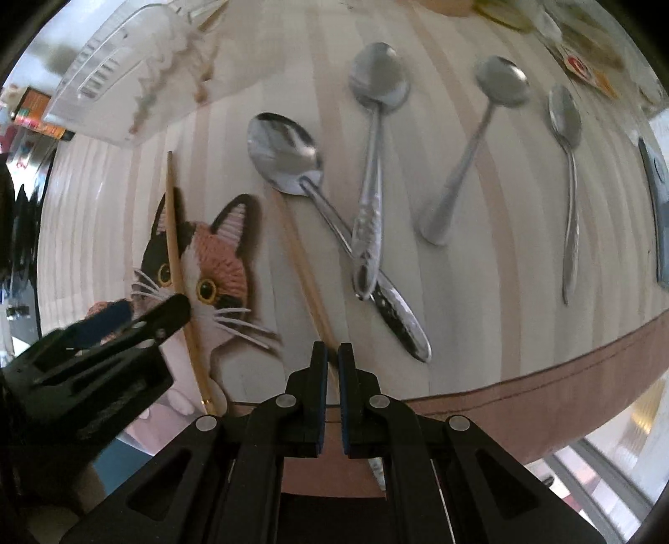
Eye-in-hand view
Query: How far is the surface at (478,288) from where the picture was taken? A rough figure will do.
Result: Close to 0.11 meters.
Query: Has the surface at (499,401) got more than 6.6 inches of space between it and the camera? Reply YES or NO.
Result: NO.
